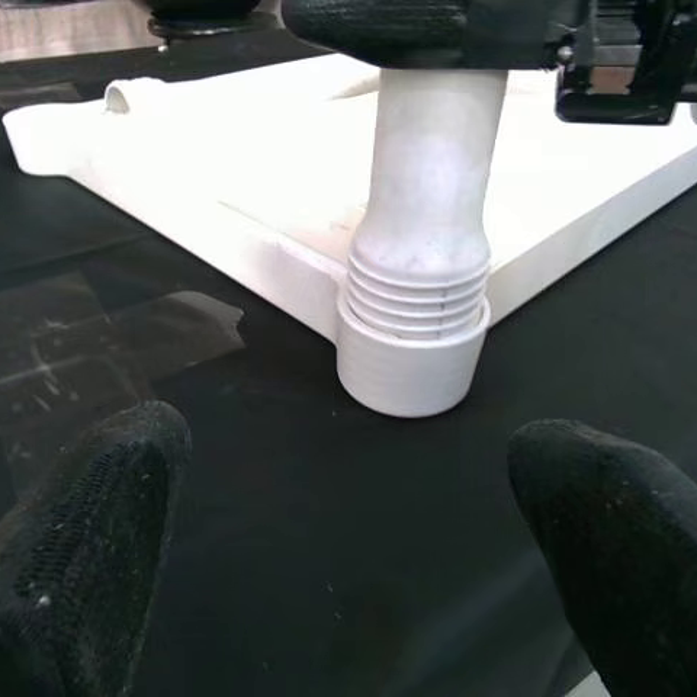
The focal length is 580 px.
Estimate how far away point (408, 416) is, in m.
0.192
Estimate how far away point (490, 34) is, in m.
0.115
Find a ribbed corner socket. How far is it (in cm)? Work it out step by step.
Location: (413, 327)
Opposite edges: (351, 238), (488, 247)
Size in the image = sqrt((488 - 351)^2 + (247 - 238)^2) = 137 px
Real size: about 4.0 cm
Depth = focal length * real size / size in the image = 580 * 4.0 / 137 = 16.9 cm
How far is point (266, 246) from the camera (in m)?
0.236
